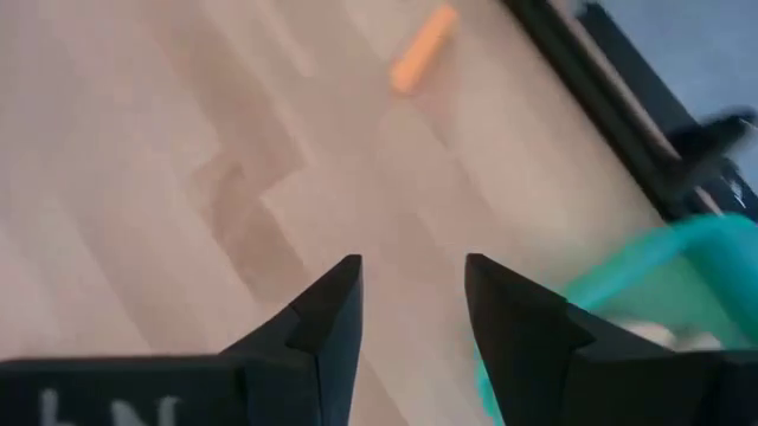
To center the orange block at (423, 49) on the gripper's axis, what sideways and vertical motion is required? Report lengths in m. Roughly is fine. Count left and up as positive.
[-0.02, 0.07]
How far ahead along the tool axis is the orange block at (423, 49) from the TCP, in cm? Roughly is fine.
20
